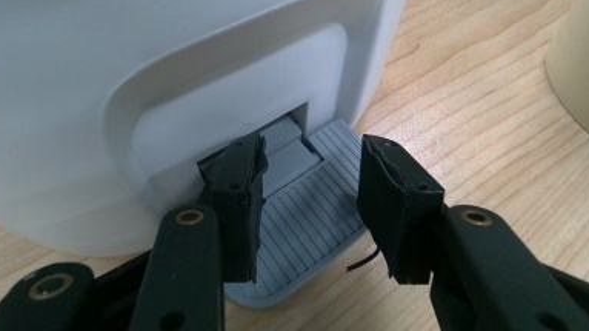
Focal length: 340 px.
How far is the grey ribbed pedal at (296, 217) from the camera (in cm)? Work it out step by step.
Physical size ≈ 2.6 cm
Edge pixels: (268, 197), (342, 250)
Size in pixels = √((342 - 268)² + (250 - 197)²) = 91 px
Distance from the camera = focal length × physical size / size in pixels = 340 × 2.6 / 91 = 9.7 cm
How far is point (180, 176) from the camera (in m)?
0.082
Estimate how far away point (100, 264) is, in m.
0.094
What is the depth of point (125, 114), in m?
0.064
